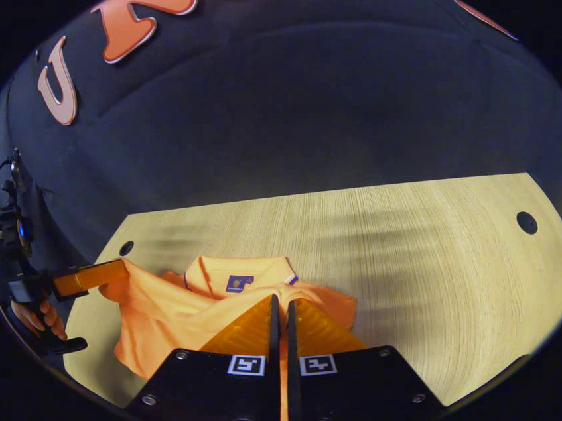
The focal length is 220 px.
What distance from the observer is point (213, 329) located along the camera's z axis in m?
0.18

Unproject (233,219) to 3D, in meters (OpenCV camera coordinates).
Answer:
(-0.084, 0.019, 0.372)

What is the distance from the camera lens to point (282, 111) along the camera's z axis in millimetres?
251

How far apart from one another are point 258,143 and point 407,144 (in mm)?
221

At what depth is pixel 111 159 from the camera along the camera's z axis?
0.35 meters

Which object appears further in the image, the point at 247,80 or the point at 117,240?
the point at 117,240

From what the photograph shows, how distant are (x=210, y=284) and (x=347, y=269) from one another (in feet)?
0.62

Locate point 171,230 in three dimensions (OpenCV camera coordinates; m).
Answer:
(-0.227, 0.047, 0.401)

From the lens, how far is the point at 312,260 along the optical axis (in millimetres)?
262

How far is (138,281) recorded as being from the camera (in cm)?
22.6

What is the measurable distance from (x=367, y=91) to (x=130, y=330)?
485mm

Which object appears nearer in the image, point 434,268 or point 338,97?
point 434,268

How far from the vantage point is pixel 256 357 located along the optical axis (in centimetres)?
6.5

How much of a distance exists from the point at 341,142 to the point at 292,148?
0.07 meters

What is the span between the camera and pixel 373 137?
261 mm

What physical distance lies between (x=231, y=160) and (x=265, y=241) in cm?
15.7

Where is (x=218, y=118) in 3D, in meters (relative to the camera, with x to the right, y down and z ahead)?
(-0.088, -0.148, 0.267)

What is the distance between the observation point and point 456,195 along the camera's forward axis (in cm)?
25.7

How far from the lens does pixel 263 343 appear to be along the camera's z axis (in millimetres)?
83

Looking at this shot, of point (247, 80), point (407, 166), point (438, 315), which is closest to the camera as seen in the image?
point (438, 315)

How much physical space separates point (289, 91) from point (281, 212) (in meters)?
0.21

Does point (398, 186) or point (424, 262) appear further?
point (398, 186)

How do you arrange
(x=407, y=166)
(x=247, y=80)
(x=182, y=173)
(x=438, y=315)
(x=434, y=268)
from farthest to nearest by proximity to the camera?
(x=182, y=173) > (x=407, y=166) > (x=247, y=80) > (x=434, y=268) > (x=438, y=315)
